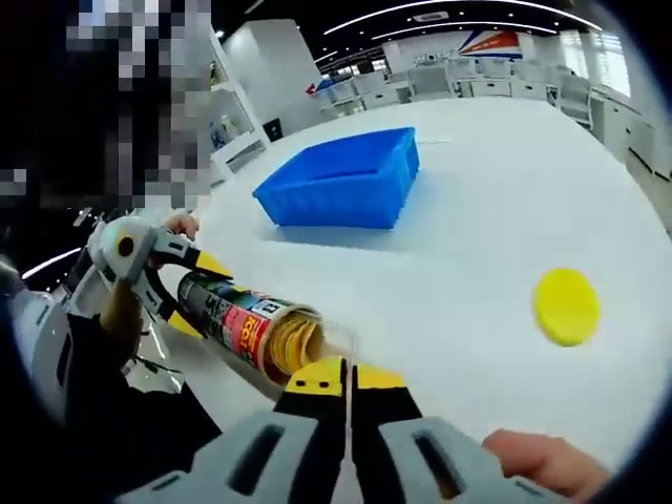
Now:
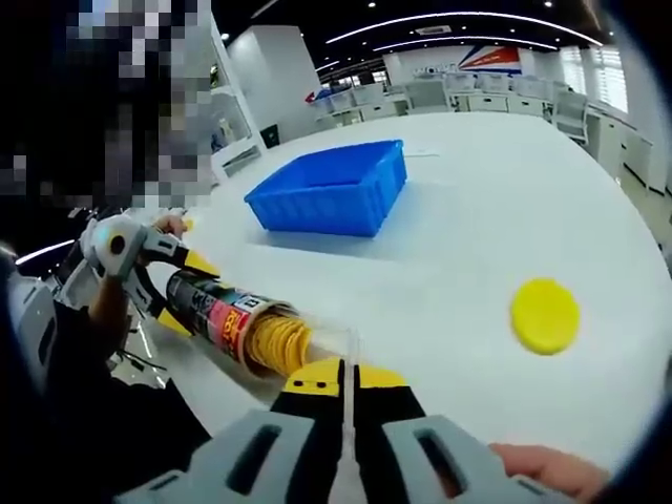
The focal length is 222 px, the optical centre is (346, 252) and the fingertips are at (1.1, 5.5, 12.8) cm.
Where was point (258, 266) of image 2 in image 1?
[272, 264]
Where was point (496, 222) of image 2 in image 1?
[512, 210]
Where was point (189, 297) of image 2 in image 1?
[202, 301]
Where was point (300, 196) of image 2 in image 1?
[312, 189]
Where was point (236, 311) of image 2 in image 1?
[254, 317]
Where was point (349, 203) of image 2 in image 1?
[364, 194]
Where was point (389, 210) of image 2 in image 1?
[404, 200]
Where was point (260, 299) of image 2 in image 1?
[280, 303]
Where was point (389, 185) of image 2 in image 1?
[403, 174]
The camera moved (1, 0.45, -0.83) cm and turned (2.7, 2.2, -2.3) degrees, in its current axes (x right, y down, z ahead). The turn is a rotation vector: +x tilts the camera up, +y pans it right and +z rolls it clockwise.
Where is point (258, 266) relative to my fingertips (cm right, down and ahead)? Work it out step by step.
Match in image 1: (272, 264)
Lens distortion: small
Without the rotation = (272, 264) rotated by (-2.7, -2.2, 2.3) degrees = (261, 272)
Shift in y = 272 − 266 = 6 px, too small to triangulate
Depth by eye ≈ 30.7 cm
Right of the camera ≈ -12.9 cm
Down from the camera ≈ 1.9 cm
Offset = (right, down, depth) − fingertips = (-12.9, 1.9, 30.7) − (1.1, 5.5, 12.8) = (-14.0, -3.6, 17.9) cm
Is that point where the fingertips would close? no
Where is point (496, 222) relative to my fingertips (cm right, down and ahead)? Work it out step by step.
Match in image 1: (512, 210)
Lens distortion: too large to triangulate
Depth by eye ≈ 22.3 cm
Right of the camera ≈ 18.1 cm
Down from the camera ≈ -3.7 cm
Offset = (right, down, depth) − fingertips = (18.1, -3.7, 22.3) − (1.1, 5.5, 12.8) = (17.0, -9.2, 9.5) cm
Is that point where the fingertips would close? no
